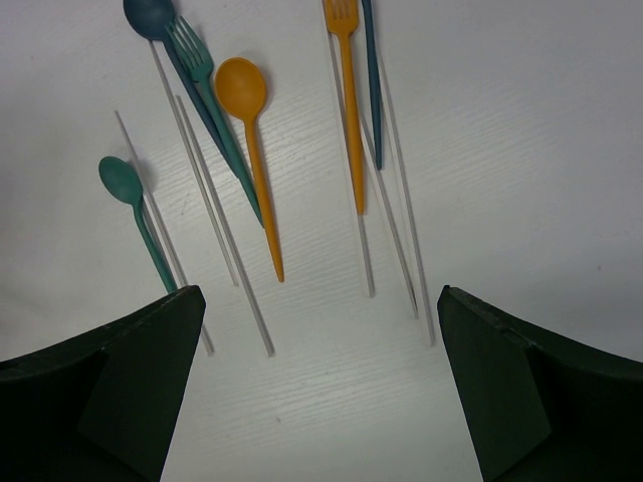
- are your jaws right of the orange spoon located at (249, 121)? Format: JSON
- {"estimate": true}
- Which way, left or right, should the orange fork located at (348, 90) be dragged across the image to reach the orange spoon located at (249, 121)? Format: JSON
- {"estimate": "left"}
- Is the gripper's fingertip position short of the orange spoon located at (249, 121) after moving 4in forward? Format: JSON
- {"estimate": true}
